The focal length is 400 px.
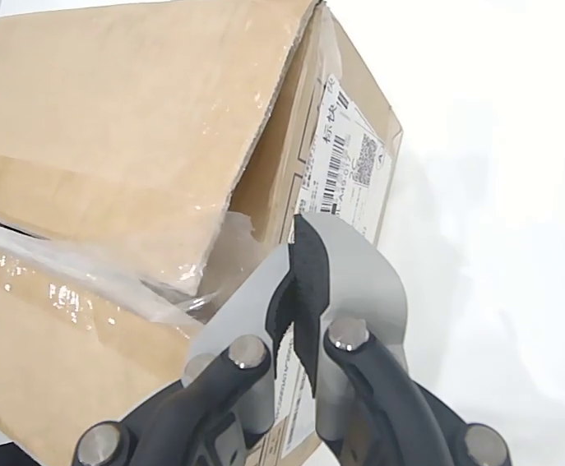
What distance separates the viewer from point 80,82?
189 millimetres

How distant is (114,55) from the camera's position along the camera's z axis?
0.599 ft

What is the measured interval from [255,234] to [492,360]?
7.82 inches

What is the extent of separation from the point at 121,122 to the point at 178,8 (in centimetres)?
5.7

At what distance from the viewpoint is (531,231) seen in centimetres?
24.2

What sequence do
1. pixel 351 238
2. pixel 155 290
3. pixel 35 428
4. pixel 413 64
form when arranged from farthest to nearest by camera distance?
pixel 413 64, pixel 35 428, pixel 155 290, pixel 351 238

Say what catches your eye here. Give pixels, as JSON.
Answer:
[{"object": "loosened tape", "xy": [41, 261]}]

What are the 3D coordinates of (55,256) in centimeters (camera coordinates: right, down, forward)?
(-9.1, 1.0, 16.3)

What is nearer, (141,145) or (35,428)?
(141,145)

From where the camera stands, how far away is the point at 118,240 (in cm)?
15.1

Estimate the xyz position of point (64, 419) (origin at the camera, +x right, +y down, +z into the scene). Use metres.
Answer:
(-0.103, 0.088, 0.192)

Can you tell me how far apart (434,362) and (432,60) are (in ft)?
0.705

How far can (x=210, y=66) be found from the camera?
0.154 meters

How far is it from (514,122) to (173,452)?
0.272 metres

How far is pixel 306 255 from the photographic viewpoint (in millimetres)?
106

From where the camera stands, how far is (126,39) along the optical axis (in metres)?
0.182

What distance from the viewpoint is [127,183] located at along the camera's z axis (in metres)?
0.157

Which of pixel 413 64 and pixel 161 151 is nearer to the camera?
pixel 161 151
